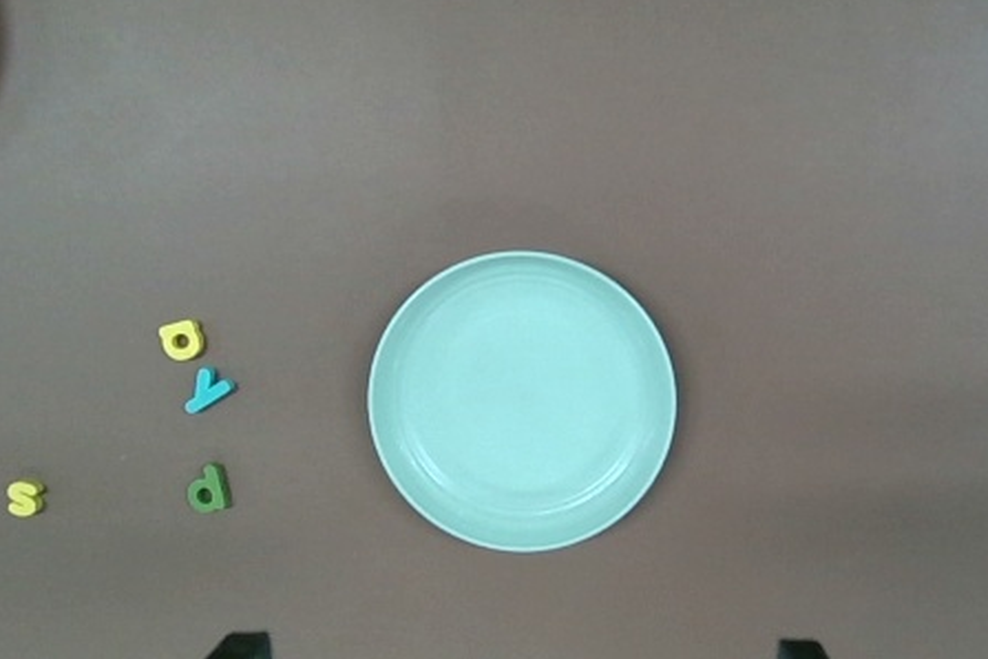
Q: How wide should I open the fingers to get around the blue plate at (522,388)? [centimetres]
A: The blue plate at (522,388): about 19.7 centimetres.
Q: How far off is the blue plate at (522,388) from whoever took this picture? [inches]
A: Its depth is about 22.5 inches.
